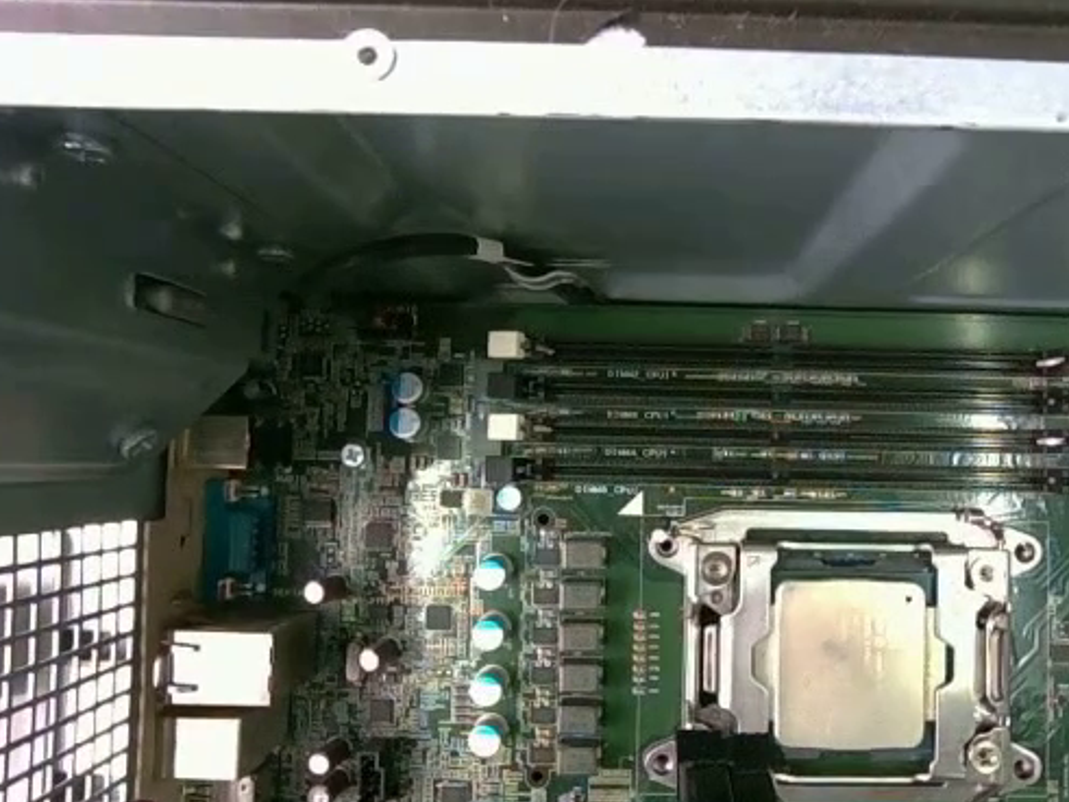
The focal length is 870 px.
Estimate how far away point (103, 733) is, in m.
0.175
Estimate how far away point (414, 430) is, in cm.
21.7
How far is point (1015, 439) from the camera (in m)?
0.225
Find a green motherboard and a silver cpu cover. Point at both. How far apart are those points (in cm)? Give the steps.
Green motherboard: pixel (482, 469), depth ≈ 22.5 cm
Silver cpu cover: pixel (845, 633), depth ≈ 21.6 cm
Gap across the image ≈ 10.1 cm
Depth gap = 22.5 - 21.6 = 0.9 cm
Total distance = √(gap across the image² + depth gap²) = √(10.1² + 0.9²) = 10.1 cm
